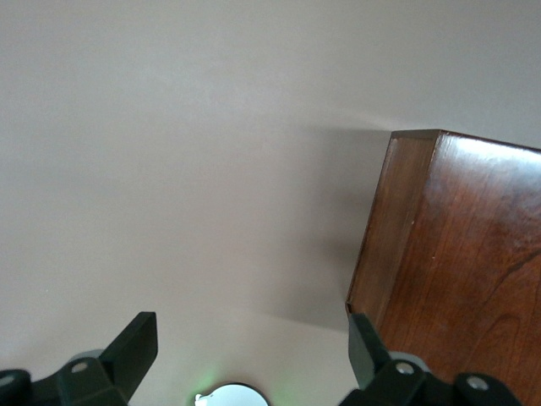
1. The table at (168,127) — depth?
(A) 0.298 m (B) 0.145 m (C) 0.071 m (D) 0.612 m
(D) 0.612 m
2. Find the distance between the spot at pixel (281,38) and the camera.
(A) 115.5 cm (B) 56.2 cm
(B) 56.2 cm
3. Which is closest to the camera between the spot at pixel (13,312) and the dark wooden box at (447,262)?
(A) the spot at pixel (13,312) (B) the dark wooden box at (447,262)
(B) the dark wooden box at (447,262)
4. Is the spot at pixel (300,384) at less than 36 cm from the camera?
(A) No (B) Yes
(A) No
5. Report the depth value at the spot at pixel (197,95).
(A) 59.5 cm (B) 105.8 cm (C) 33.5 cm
(A) 59.5 cm
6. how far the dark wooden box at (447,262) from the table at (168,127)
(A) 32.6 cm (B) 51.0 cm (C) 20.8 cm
(B) 51.0 cm
